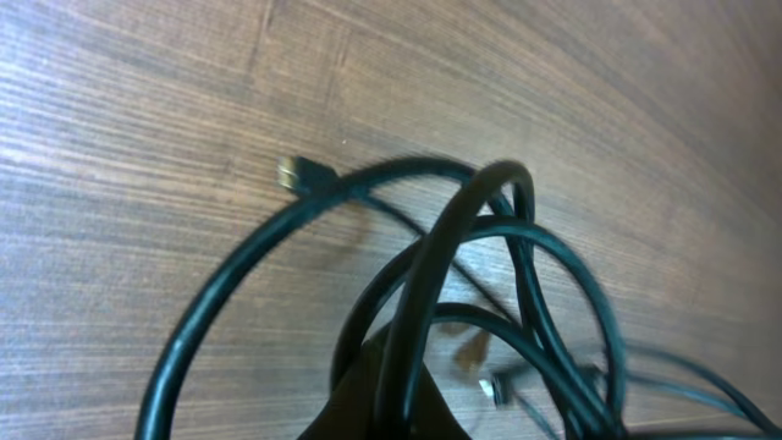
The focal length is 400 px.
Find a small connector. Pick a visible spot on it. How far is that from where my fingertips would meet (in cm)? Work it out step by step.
Where the fingertips would meet: at (387, 361), depth: about 9.5 cm
Small connector: at (306, 175), depth: about 18.6 cm
Forward = object depth - fingertip depth = 18.6 - 9.5 = 9.1 cm
Right of the fingertips: about -3.9 cm
Down from the fingertips: about -5.5 cm
Total distance = sqrt(forward^2 + right^2 + down^2) = sqrt(9.1^2 + (-3.9)^2 + (-5.5)^2) = 11.3 cm
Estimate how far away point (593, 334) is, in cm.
32.6
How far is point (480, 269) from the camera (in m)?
0.251
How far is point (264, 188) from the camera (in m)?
0.177
